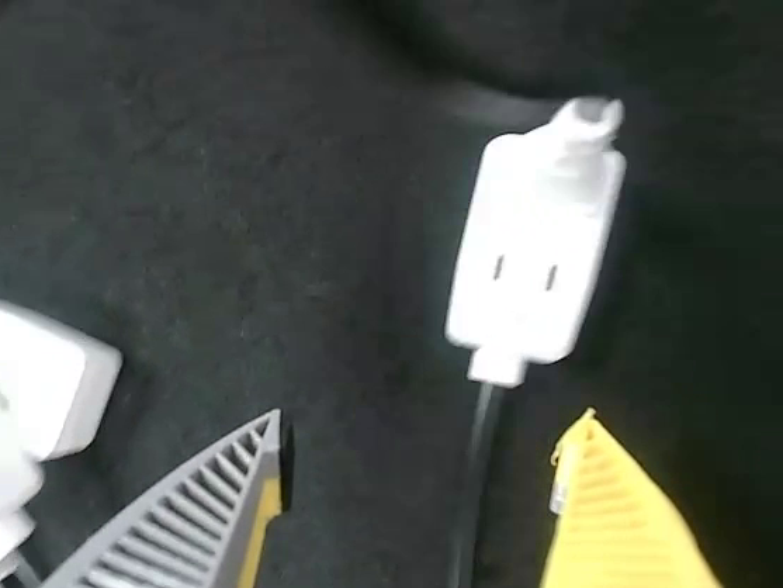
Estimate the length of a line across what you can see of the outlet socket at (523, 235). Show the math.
Actual size ~ 3.1 cm
Opposite edges: (467, 222), (604, 254)
Apparent size = sqrt((604 - 467)**2 + (254 - 222)**2) = 141 px
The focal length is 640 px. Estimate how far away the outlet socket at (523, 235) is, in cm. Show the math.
Depth = focal length * actual size / apparent size = 640 * 3.1 / 141 = 14.1 cm
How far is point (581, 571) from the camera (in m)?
0.085
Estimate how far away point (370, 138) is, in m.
0.164
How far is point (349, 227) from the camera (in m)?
0.165
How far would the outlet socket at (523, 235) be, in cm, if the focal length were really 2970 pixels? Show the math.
Depth = focal length * actual size / apparent size = 2970 * 3.1 / 141 = 65.3 cm
